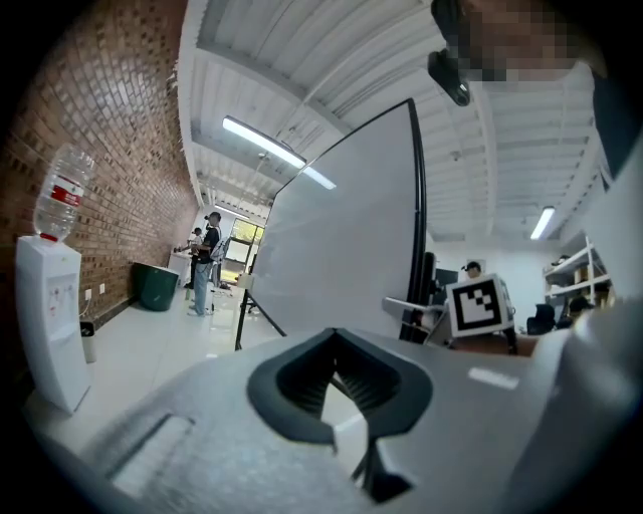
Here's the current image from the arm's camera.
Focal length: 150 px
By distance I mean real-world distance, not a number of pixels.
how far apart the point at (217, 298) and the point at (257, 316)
114.1cm
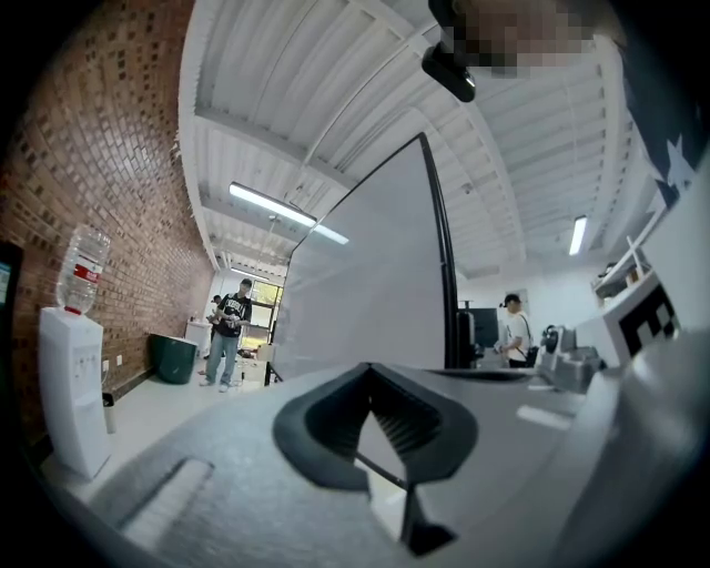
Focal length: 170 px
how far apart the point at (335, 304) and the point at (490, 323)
266.0cm
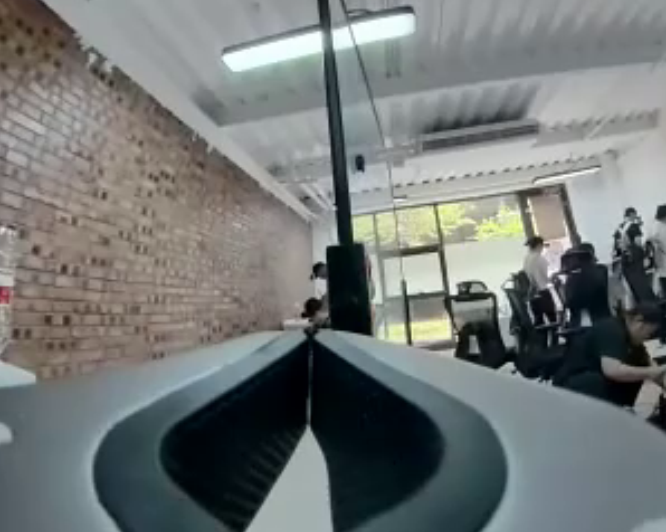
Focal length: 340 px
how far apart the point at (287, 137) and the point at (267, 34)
143.6cm
